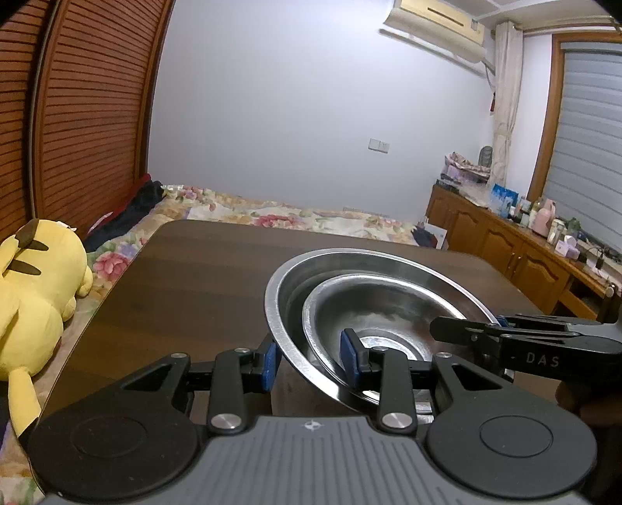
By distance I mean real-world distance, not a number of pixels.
* **Distance (point x=254, y=251, point x=376, y=165):** 2.1 m
* **estimated depth of point x=242, y=118:** 1.9 m
* **camera depth of point x=376, y=165:** 2.2 m
* **point x=254, y=251 depth from viewpoint:** 0.4 m
* **point x=178, y=46 depth:** 1.5 m
* **shallower of point x=379, y=360 and point x=177, y=336:** Point x=379, y=360
* **point x=512, y=181 depth:** 1.8 m
